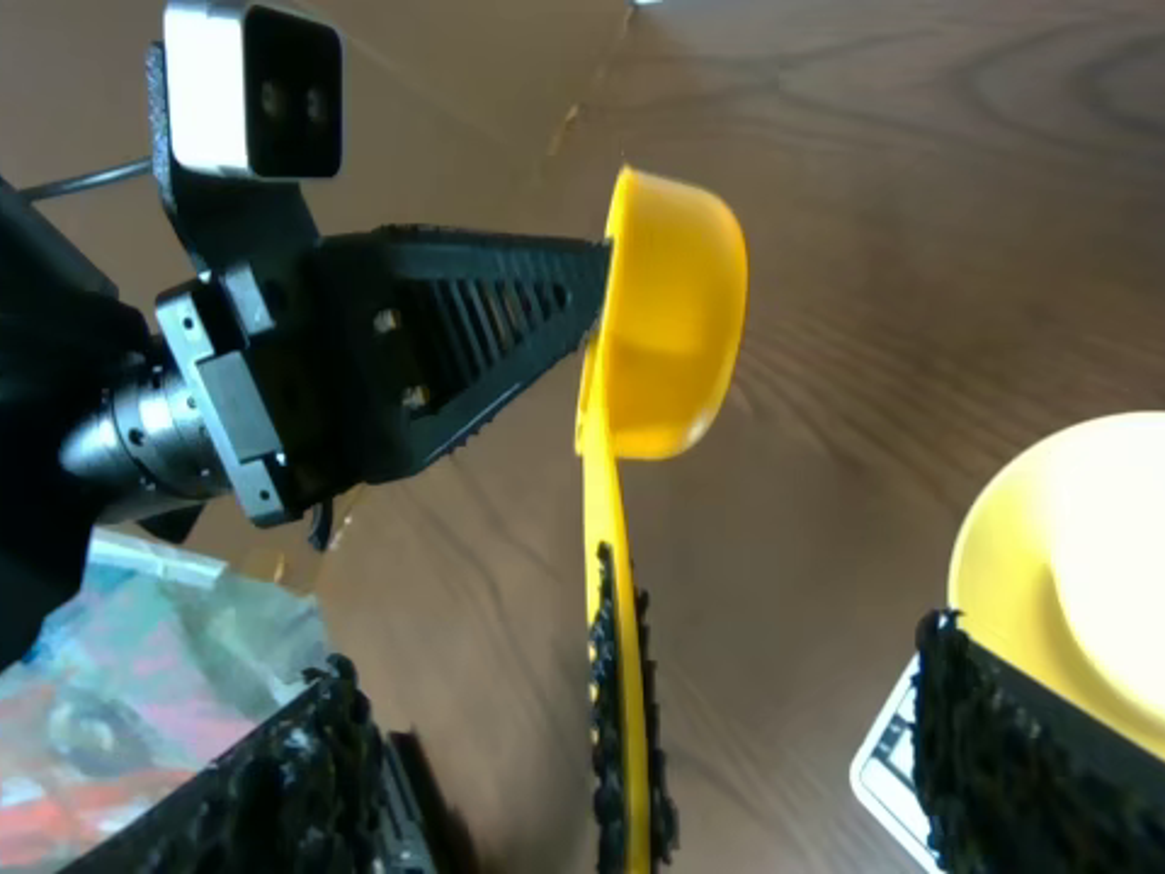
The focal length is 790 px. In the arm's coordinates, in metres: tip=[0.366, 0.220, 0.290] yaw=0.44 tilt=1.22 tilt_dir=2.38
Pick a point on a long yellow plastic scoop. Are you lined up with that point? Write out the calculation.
Long yellow plastic scoop: pixel (668, 336)
Spot straight below the gripper: (614, 721)
Error right in the picture ~ -0.007 m (as if seen from straight overhead; perspective puts the point's pixel right of the landing spot)
Error up in the picture ~ 0.084 m
Picture right, in the arm's axes = (cos(yaw), sin(yaw)) = (cos(0.44), sin(0.44)) = (0.905, 0.426)
Picture up, in the arm's axes = (-sin(yaw), cos(yaw)) = (-0.426, 0.905)
Move = error right * picture right + error up * picture up = -0.007 * (0.905, 0.426) + 0.084 * (-0.426, 0.905) = (-0.042, 0.073) m
Target = tip + move = (0.366, 0.220) + (-0.042, 0.073) = (0.324, 0.293) m
Distance to move = sqrt((-0.042)**2 + 0.073**2) = 0.084 m
Lined up (within 0.02 m)? 0.084 >= 0.02, so no
